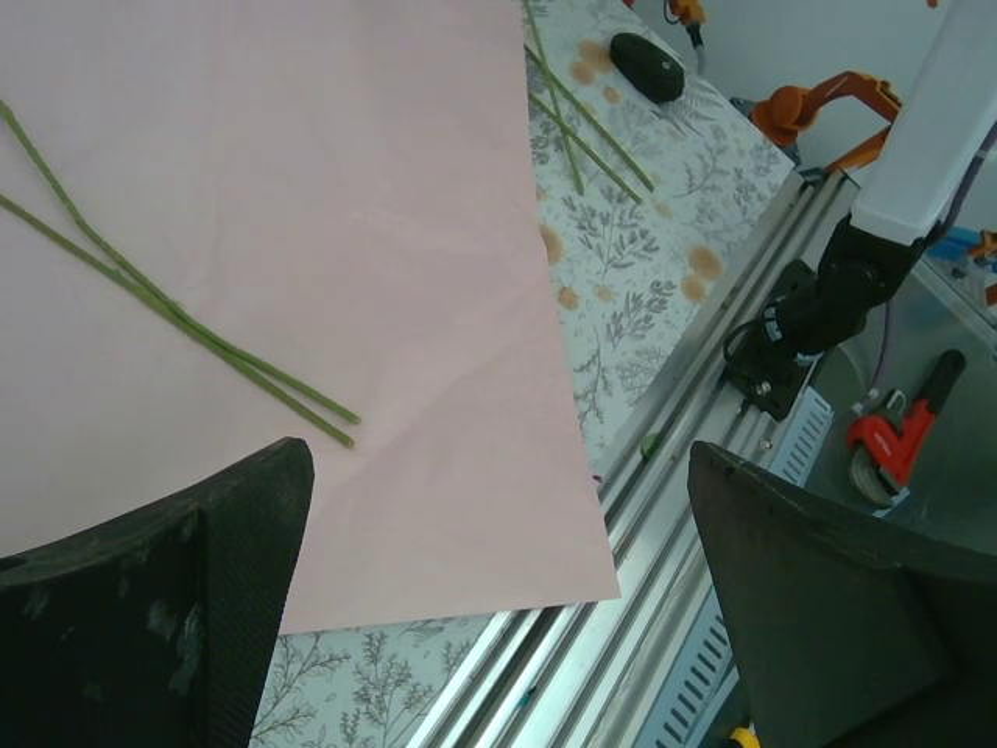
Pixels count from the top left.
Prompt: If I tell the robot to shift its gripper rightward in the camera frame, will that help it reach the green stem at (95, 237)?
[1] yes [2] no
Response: 2

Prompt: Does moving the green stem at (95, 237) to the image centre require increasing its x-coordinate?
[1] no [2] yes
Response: 2

